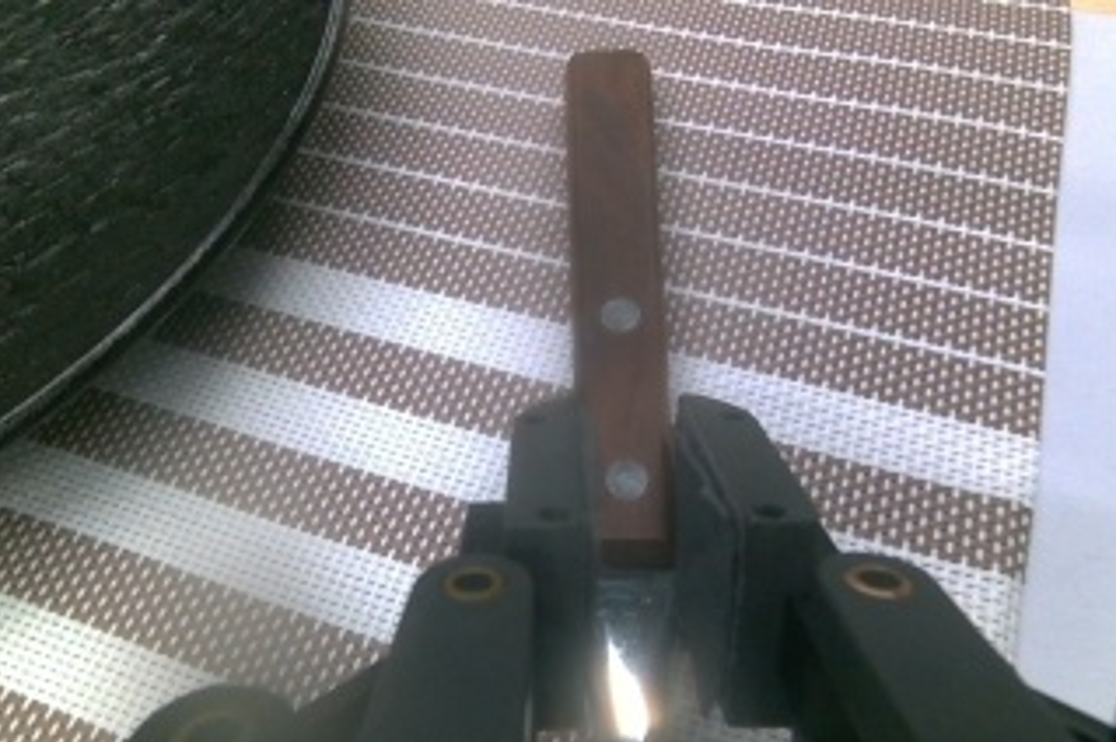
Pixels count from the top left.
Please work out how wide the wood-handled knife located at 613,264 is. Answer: Roughly 1.2 centimetres
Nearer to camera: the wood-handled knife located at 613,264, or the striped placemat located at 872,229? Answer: The wood-handled knife
